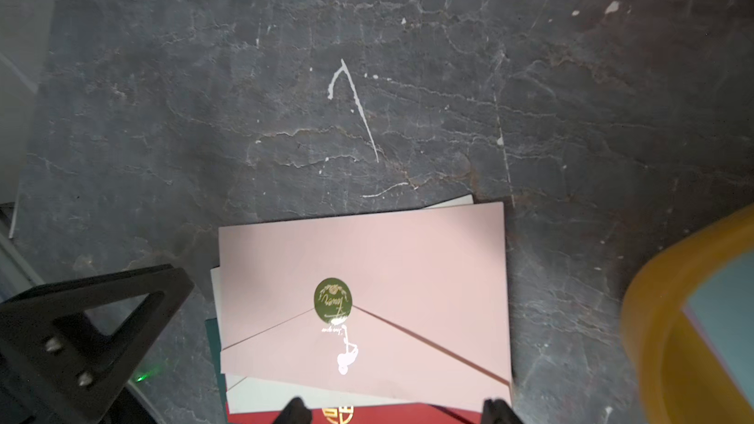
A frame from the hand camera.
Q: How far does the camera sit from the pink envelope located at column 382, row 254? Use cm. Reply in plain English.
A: About 20.0 centimetres from the camera.
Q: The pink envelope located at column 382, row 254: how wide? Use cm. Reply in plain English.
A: Probably around 11.3 centimetres.
